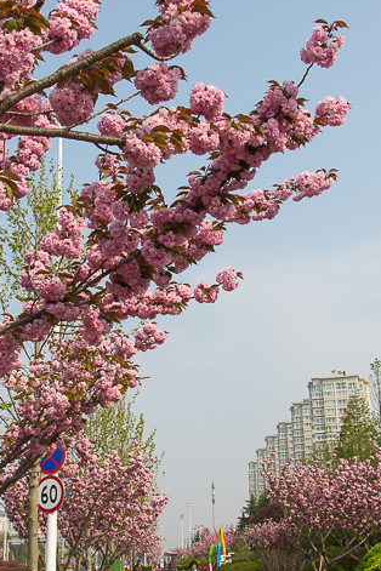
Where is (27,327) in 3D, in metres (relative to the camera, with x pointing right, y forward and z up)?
(-1.09, 5.60, -0.28)

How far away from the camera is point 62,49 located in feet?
14.7

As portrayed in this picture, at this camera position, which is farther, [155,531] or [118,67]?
[155,531]

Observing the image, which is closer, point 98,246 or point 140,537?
point 98,246

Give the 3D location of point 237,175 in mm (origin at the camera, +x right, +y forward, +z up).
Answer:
(269, 4991, 643)

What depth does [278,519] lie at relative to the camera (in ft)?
109

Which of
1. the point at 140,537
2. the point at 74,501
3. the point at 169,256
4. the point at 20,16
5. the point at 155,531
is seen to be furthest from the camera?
the point at 155,531

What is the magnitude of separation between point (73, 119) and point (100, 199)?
95 cm

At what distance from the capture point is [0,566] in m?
75.7

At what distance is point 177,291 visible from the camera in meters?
8.38

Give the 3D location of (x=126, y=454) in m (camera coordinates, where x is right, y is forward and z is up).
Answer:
(-2.18, 28.49, -5.74)

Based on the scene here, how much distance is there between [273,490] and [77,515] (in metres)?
6.39

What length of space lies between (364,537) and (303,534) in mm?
1879

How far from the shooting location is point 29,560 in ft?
53.5

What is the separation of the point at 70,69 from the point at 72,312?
1.63 meters

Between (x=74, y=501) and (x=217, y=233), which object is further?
(x=74, y=501)

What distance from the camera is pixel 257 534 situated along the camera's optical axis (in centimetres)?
4359

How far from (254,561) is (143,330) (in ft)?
135

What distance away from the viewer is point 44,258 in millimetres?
6956

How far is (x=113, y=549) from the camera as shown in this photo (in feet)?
118

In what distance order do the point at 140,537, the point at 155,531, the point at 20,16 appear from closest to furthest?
the point at 20,16 → the point at 140,537 → the point at 155,531

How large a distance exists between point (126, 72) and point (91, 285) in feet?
4.87

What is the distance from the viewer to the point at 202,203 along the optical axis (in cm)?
504
